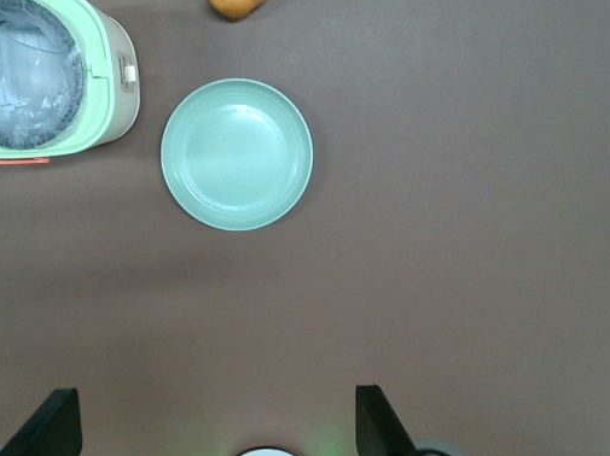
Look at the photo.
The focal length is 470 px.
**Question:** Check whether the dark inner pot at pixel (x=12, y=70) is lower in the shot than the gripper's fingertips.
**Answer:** No.

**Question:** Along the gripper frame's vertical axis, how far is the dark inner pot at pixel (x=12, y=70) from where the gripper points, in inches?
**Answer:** The gripper's vertical error to the dark inner pot at pixel (x=12, y=70), expressed in its own frame, is 6.2 inches up.

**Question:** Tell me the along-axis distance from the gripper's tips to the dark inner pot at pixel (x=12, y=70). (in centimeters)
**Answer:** The dark inner pot at pixel (x=12, y=70) lies ahead of the gripper tips, along the gripper axis, by 30.2 centimeters.

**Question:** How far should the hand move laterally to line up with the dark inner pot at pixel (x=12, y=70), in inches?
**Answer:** Relative to the jaws, the side-to-side position of the dark inner pot at pixel (x=12, y=70) is 8.6 inches left.

